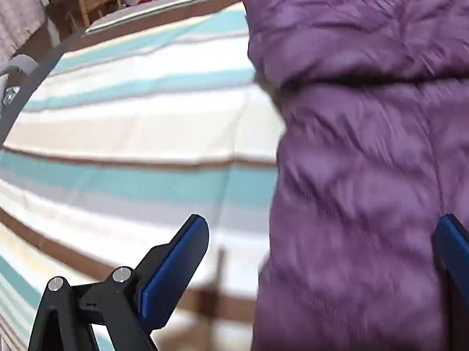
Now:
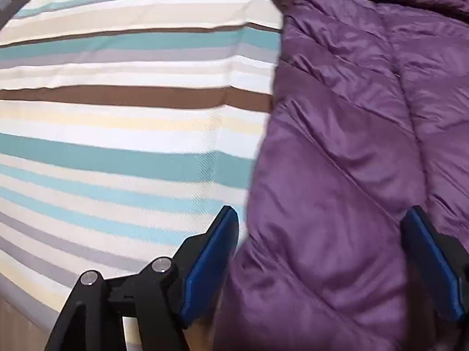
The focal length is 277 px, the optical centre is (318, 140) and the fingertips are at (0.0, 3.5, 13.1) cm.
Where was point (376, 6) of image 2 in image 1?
[419, 92]
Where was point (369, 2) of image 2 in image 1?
[408, 87]
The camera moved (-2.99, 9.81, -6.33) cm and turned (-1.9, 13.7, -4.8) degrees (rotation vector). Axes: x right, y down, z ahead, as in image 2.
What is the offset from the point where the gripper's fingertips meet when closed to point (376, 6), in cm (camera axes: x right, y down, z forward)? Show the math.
Same point in image 1: (419, 92)
Lens distortion: too large to triangulate
Estimated depth ≈ 23.6 cm
Right of the camera ≈ 5.5 cm
Down from the camera ≈ -12.8 cm
From the fingertips = (right, down, depth) − fingertips = (5.5, -12.8, 23.6) − (0.0, 3.5, 13.1) = (5.5, -16.3, 10.5) cm
Between the fingers? no
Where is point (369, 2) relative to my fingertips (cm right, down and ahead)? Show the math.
Same point in image 1: (408, 87)
Lens distortion: too large to triangulate
Estimated depth ≈ 23.7 cm
Right of the camera ≈ 4.9 cm
Down from the camera ≈ -13.2 cm
From the fingertips = (right, down, depth) − fingertips = (4.9, -13.2, 23.7) − (0.0, 3.5, 13.1) = (4.9, -16.7, 10.6) cm
Between the fingers? no
